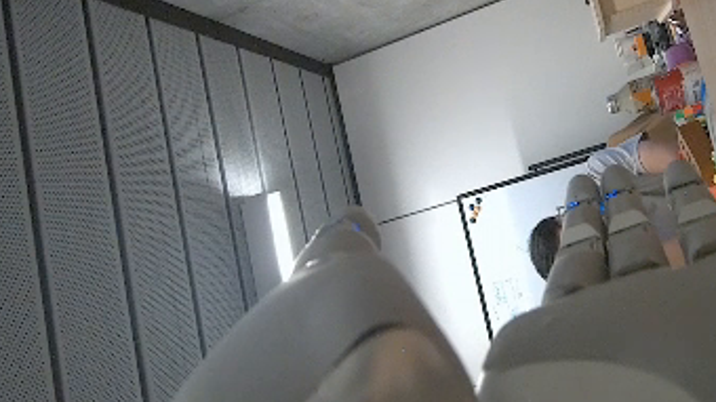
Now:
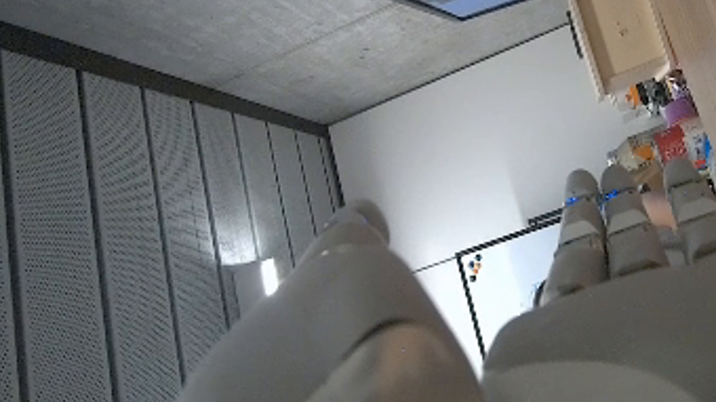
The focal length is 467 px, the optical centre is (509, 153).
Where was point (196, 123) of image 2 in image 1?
[202, 56]
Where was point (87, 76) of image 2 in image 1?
[92, 3]
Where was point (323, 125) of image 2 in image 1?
[327, 64]
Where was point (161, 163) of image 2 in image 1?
[168, 96]
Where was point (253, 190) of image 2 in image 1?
[260, 127]
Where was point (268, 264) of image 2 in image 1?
[274, 197]
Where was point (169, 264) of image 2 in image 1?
[178, 191]
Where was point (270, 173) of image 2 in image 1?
[276, 111]
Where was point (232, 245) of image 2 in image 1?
[239, 178]
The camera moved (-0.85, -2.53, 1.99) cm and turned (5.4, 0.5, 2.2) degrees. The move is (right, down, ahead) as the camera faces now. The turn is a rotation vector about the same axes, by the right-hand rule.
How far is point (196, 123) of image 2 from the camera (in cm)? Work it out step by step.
In image 1: (202, 56)
Lens distortion: small, but non-square pixels can throw off triangulation
Depth by eye ≈ 181.7 cm
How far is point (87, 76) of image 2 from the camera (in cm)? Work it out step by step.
In image 1: (92, 3)
Lens distortion: small, but non-square pixels can throw off triangulation
Depth by eye ≈ 147.2 cm
